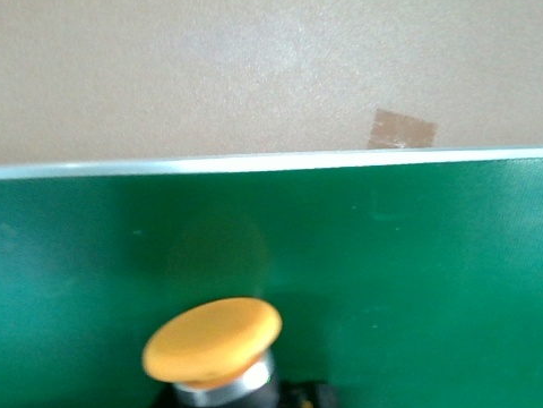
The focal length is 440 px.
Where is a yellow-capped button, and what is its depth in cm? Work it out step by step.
Location: (206, 347)
Endpoints: (151, 374), (276, 312)
Span in pixels = sqrt((276 - 151)^2 + (374 - 312)^2) = 140 px
True span ≈ 4.0 cm
Distance = focal length * true span / span in pixels = 440 * 4.0 / 140 = 12.6 cm
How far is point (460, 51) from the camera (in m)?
0.190
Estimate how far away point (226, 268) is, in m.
0.137
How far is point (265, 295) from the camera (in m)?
0.140
